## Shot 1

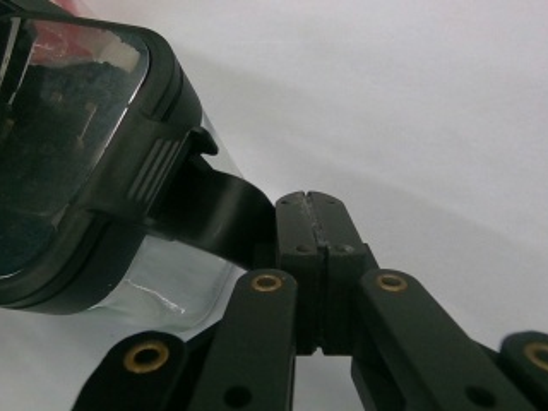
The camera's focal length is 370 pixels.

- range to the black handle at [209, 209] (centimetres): 8.9
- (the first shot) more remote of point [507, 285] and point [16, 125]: point [507, 285]
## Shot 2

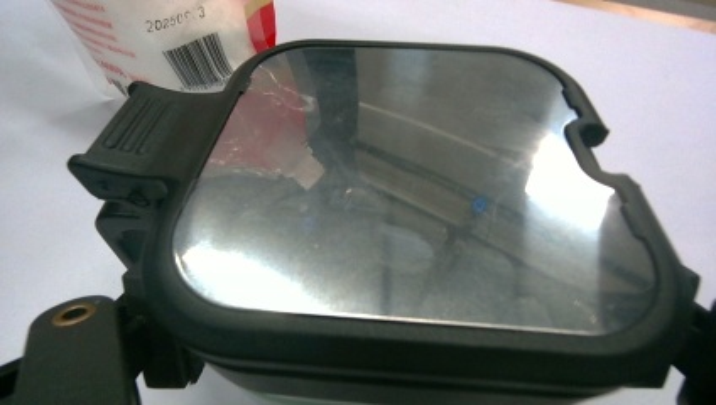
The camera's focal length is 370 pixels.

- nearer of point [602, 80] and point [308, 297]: point [308, 297]
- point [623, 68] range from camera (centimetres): 23.3
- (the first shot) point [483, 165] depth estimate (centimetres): 15.0
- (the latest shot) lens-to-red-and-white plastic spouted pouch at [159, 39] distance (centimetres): 14.0
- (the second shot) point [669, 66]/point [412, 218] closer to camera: point [412, 218]
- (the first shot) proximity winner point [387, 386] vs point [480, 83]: point [387, 386]
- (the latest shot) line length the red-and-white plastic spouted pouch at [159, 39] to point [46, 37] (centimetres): 19.7
